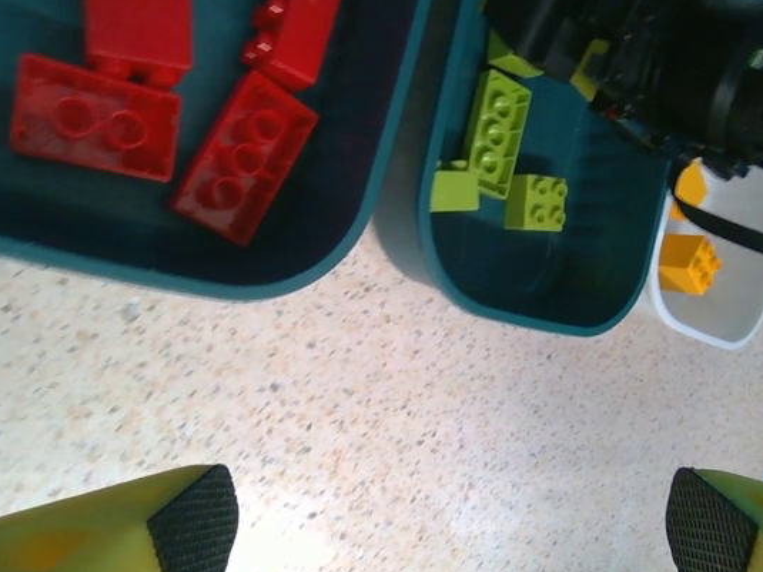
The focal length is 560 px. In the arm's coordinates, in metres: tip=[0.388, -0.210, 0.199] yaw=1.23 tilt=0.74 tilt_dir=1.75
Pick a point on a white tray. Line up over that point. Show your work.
White tray: pixel (729, 324)
Going straight down, the gripper lands at: (184, 326)
Offset right in the image ≈ 0.364 m
Offset up in the image ≈ -0.032 m
Image right, in the arm's axes = (cos(yaw), sin(yaw)) = (cos(1.23), sin(1.23)) = (0.334, 0.942)
Image up, in the arm's axes = (-sin(yaw), cos(yaw)) = (-0.942, 0.334)
Move = offset right * image right + offset up * image up = 0.364 * (0.334, 0.942) + (-0.032) * (-0.942, 0.334) = (0.152, 0.332) m
Target = tip + move = (0.388, -0.210) + (0.152, 0.332) = (0.540, 0.122) m
Length of the move = sqrt(0.152^2 + 0.332^2) = 0.365 m
Lined up already (within 0.02 m)? 0.365 >= 0.02, so no
